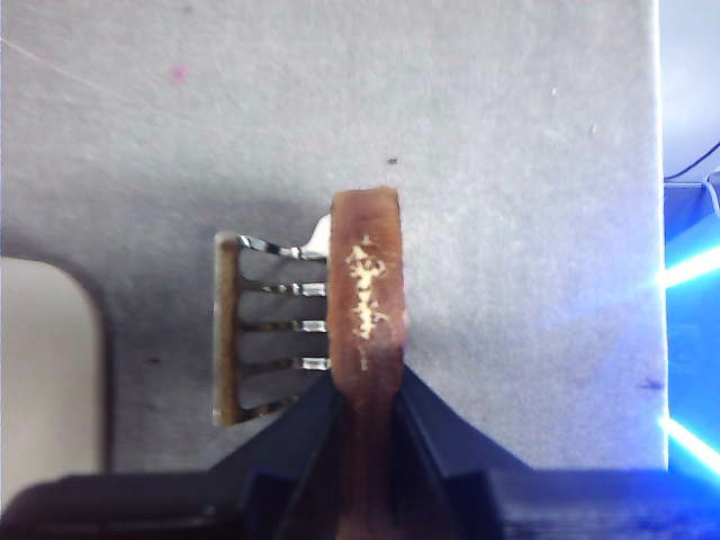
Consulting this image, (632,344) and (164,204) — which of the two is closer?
(632,344)

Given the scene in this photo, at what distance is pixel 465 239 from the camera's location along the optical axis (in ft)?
0.84

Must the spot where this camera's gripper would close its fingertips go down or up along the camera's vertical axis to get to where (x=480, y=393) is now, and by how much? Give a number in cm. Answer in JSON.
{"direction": "down", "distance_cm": 3.3}

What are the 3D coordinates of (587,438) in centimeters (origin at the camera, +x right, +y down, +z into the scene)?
(10.2, 7.8, 24.0)

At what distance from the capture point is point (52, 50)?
30.8 cm

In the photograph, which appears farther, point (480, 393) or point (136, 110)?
point (136, 110)

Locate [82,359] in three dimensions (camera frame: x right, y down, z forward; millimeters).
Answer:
(-137, 43, 247)

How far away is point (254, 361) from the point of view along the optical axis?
0.884 feet

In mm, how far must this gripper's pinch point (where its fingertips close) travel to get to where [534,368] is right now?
140

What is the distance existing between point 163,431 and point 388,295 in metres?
0.22

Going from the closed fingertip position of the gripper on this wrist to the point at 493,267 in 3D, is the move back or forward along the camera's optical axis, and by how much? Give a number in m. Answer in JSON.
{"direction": "forward", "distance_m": 0.121}

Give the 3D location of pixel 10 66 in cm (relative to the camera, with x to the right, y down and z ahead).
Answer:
(-22.0, -12.5, 31.3)

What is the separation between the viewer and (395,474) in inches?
4.45

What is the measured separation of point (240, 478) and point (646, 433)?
9.21 inches

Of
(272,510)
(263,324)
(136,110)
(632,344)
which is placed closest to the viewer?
(272,510)

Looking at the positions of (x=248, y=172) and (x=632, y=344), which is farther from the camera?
(x=248, y=172)

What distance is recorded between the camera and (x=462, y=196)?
25.9 cm

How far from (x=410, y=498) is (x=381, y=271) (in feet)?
0.15

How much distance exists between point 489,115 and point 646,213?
8.8 cm

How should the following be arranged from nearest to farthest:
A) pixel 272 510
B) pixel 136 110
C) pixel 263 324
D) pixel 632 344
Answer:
pixel 272 510, pixel 632 344, pixel 263 324, pixel 136 110

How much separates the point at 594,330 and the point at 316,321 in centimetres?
13.6

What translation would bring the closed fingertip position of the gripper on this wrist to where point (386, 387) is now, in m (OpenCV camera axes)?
(0.004, -0.003, -0.026)

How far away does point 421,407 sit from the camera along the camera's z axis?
0.329 ft

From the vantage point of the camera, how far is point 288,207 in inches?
10.81

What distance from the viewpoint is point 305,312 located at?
0.27 metres

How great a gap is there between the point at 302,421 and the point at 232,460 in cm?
1.5

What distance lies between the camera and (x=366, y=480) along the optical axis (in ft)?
0.35
